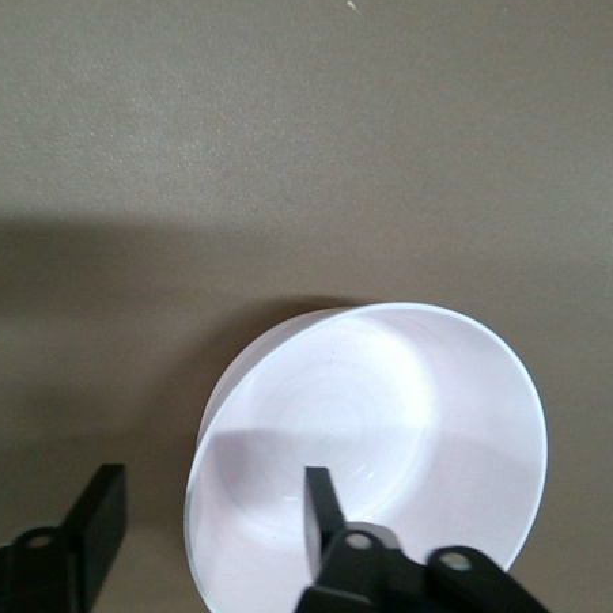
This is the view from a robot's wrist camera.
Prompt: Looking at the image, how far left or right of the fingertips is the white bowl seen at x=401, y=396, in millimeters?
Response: 71 mm right.

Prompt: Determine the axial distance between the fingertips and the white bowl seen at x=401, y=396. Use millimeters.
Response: 46 mm.

